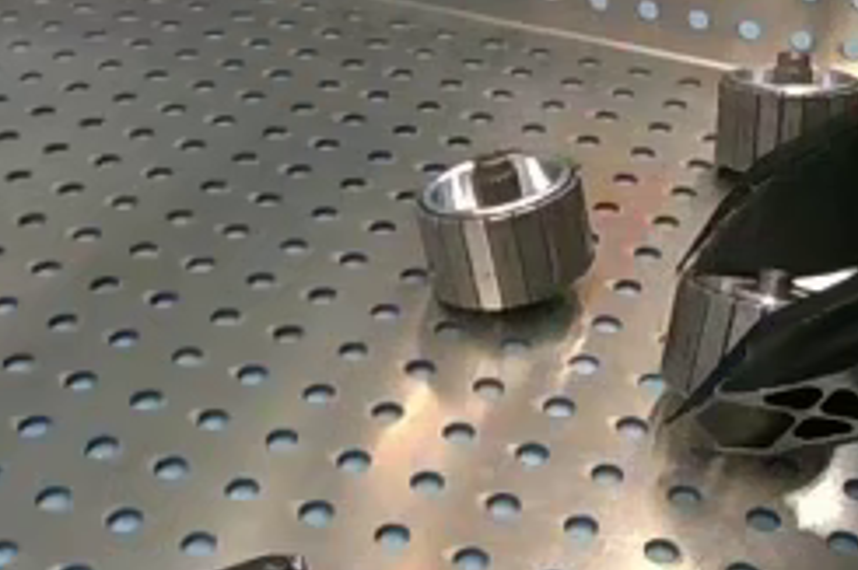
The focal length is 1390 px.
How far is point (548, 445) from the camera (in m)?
0.26
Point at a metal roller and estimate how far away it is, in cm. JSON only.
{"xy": [499, 215], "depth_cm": 28.3}
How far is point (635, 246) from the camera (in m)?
0.32
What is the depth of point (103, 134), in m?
0.34
